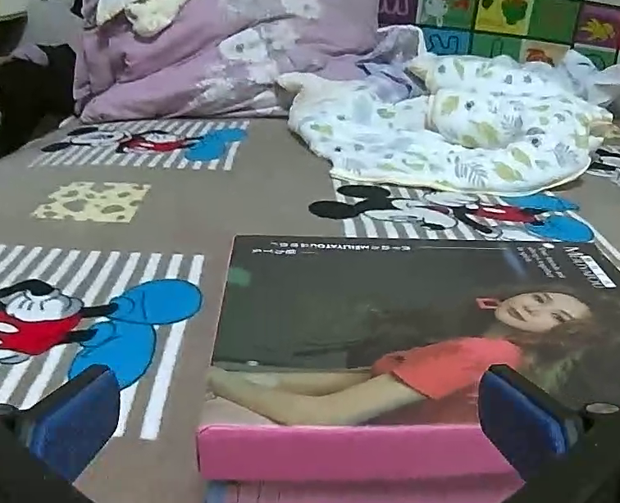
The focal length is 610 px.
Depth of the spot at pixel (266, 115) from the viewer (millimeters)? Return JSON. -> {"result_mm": 1201}
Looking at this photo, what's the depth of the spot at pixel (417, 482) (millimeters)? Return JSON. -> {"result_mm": 269}
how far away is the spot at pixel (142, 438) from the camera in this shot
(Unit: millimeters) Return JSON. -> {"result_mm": 381}
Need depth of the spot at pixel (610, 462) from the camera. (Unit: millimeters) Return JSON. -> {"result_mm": 78}
